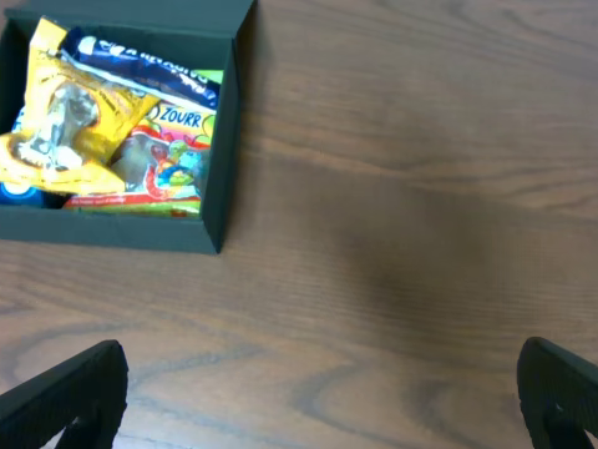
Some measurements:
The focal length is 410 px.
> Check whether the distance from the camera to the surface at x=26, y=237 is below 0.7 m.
Yes
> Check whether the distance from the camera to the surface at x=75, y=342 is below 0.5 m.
Yes
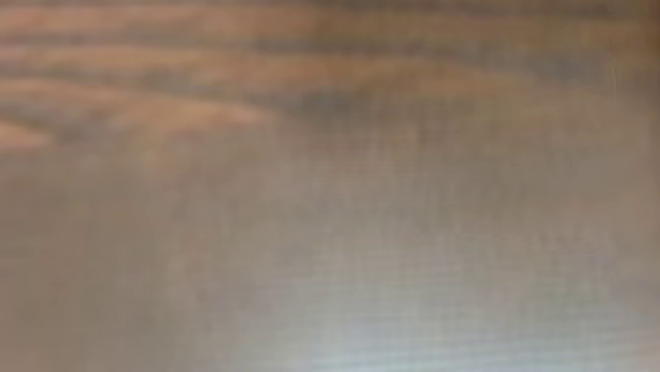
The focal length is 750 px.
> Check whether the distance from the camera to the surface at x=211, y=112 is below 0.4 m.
Yes
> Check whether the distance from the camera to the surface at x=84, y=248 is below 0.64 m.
Yes
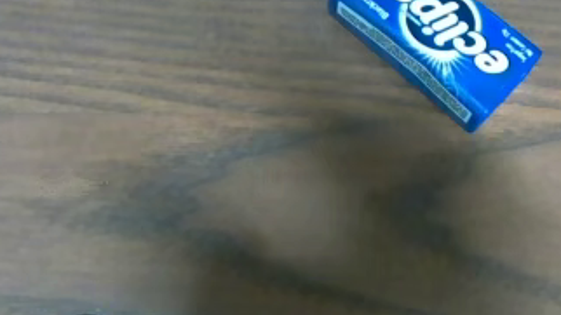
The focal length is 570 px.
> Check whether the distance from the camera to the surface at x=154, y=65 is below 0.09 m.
No
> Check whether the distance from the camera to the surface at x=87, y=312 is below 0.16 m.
No
